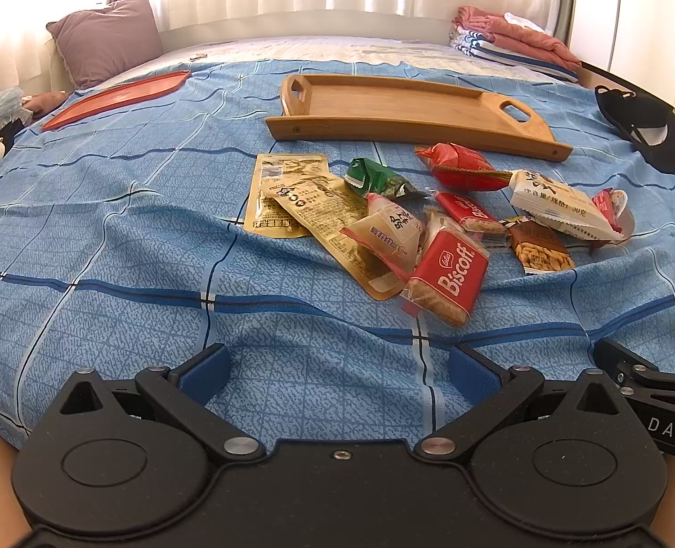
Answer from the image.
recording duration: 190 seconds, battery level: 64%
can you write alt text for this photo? a black gripper faces a pile of packaged snacks and a wooden tray on a blue bedspread.
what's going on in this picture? a pile of colourful snack packets sits on a bed with a blue checked cover, near a wooden tray and a red tray, with a black gripper in the foreground.
So how far away from us is the white packet seen at [560, 205] in this picture (centimetres)? Digits only. 20.1
Is it the case that the purple pillow seen at [105, 38] lies farther from the camera than the green packet seen at [375, 178]? Return a boolean. true
Who's farther from the camera here, the red wrapped sweet seen at [461, 166] or the spot at pixel [594, 347]? red wrapped sweet seen at [461, 166]
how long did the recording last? the recording lasted 190 seconds.
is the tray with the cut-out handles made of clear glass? no, it looks wooden
